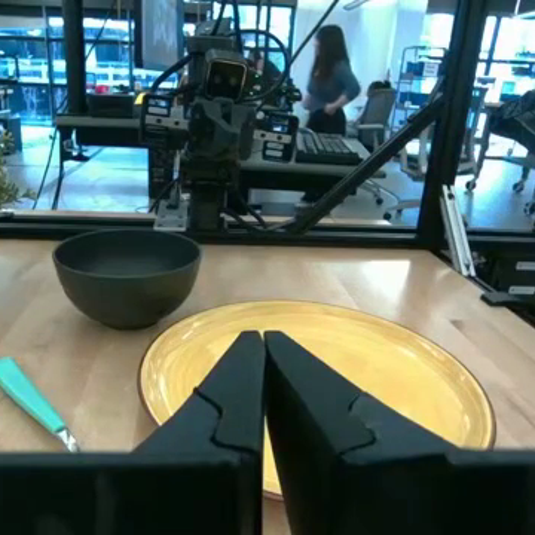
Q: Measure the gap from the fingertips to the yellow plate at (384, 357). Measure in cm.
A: 36.2 centimeters
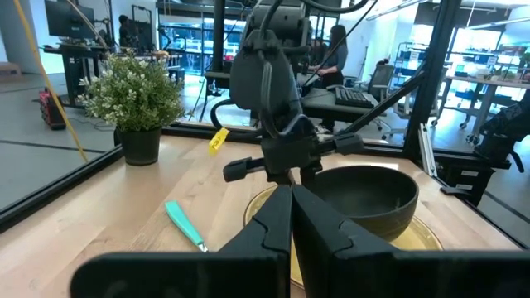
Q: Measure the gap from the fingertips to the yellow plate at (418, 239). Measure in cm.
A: 35.4 centimeters
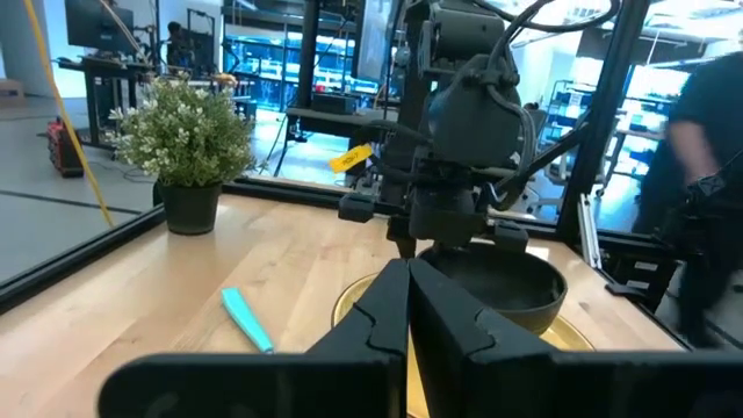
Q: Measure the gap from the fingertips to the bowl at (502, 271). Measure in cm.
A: 34.4 centimeters
